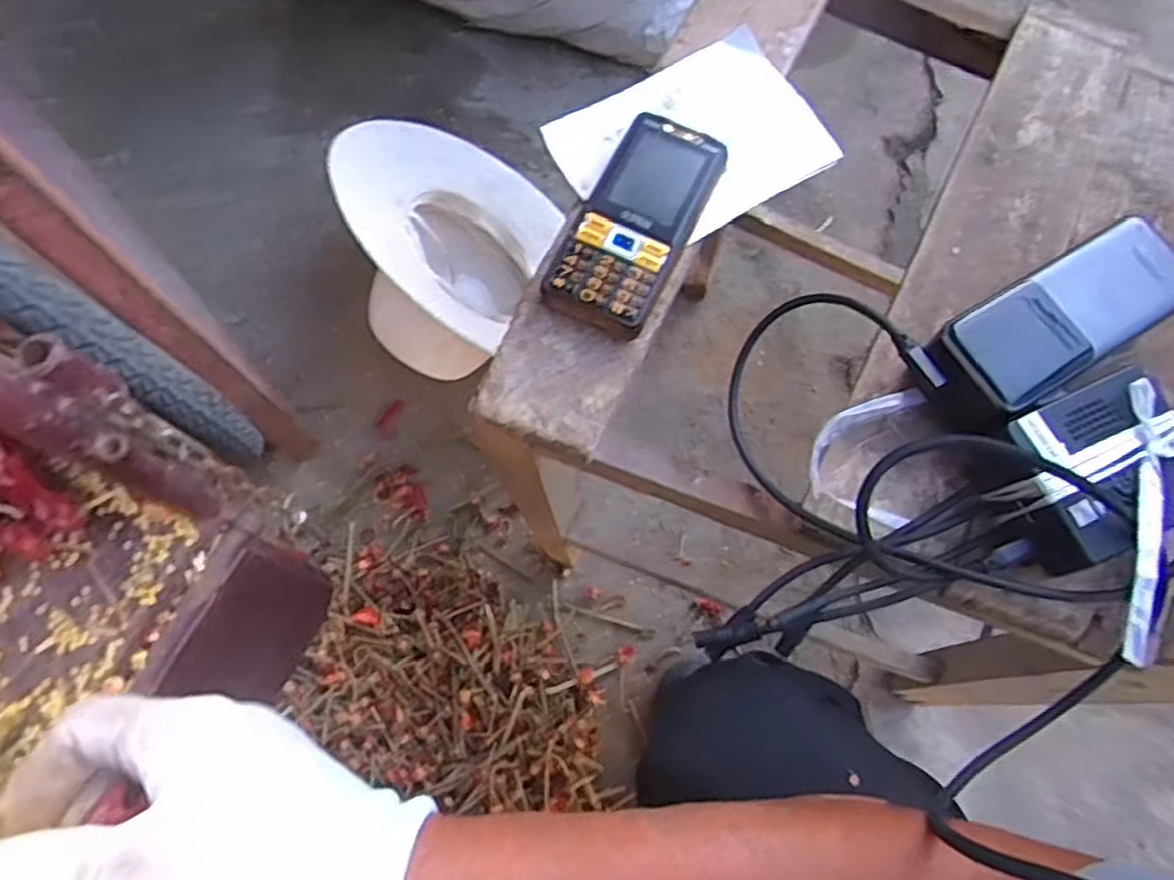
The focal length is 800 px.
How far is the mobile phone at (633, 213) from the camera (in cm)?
44.0
